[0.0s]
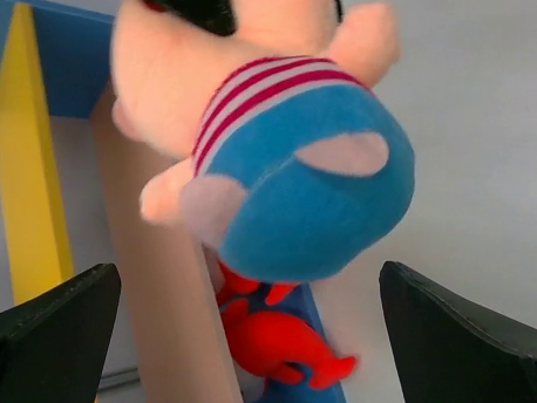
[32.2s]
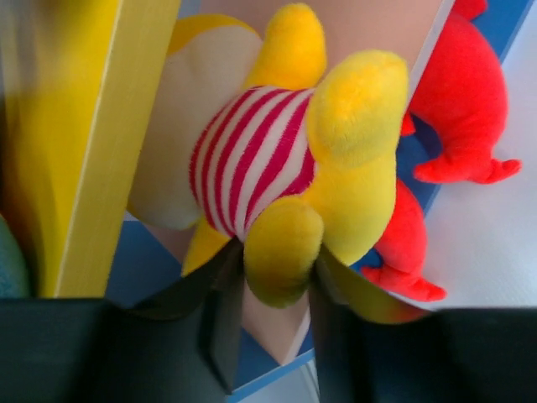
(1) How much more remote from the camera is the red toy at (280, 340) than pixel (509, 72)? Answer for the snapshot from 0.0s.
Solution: 12.0 cm
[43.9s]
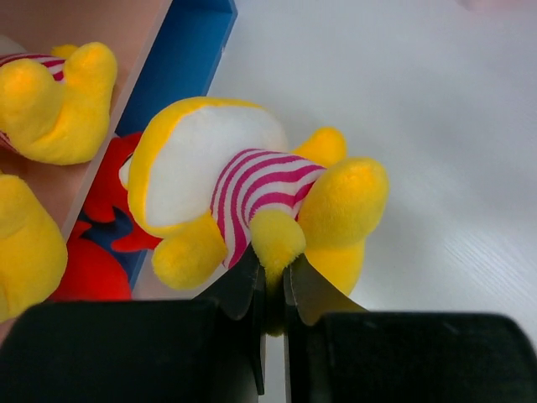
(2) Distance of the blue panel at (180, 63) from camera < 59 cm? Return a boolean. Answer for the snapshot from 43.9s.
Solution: true
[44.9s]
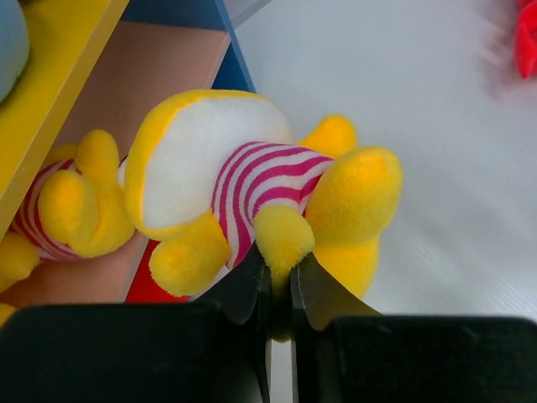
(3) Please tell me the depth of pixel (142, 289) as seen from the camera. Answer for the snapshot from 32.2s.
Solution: 23.0 cm
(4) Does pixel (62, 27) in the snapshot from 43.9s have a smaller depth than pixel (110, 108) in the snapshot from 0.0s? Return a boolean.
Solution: true
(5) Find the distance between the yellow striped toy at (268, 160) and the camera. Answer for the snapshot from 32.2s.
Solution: 11.8 cm
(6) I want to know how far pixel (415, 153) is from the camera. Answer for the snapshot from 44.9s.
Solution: 43.4 cm
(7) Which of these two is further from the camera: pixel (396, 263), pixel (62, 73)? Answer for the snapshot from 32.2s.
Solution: pixel (396, 263)
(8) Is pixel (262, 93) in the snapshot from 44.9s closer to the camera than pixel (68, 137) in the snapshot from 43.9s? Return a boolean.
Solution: false
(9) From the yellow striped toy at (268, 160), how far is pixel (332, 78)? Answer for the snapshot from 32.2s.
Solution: 3.6 cm
